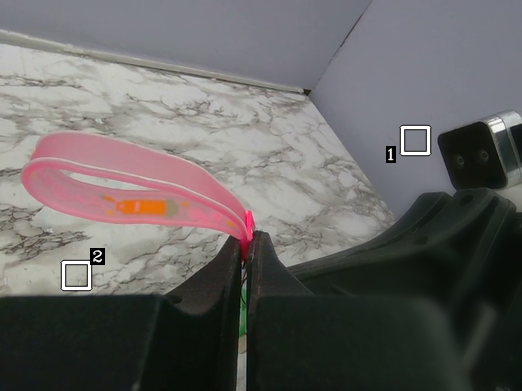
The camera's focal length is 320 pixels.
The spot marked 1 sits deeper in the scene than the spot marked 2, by 35.3cm.
